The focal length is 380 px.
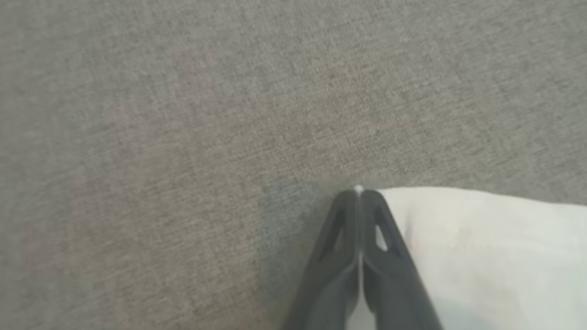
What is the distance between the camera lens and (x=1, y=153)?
0.12m

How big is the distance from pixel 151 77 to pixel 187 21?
0.070 feet

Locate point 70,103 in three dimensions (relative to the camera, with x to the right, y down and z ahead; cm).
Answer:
(-6.3, -1.8, 12.0)

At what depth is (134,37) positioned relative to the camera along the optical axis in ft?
0.41

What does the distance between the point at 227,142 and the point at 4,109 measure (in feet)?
0.21

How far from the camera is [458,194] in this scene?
10.4cm

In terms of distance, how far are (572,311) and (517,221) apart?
0.03 metres

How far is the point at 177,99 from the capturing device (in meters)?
0.12

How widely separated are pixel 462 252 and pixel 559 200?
4.0 centimetres

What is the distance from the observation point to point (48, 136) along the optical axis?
0.12 meters

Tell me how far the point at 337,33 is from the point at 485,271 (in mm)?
85

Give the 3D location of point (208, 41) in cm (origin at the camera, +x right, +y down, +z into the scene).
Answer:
(-2.6, -3.8, 12.3)

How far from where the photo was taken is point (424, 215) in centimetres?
10.1

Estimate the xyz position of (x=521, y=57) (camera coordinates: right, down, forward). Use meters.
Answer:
(0.078, -0.037, 0.118)

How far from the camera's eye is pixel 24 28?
0.420 ft

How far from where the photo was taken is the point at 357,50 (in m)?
0.12

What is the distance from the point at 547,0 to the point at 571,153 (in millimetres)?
60

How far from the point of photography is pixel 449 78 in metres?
0.12
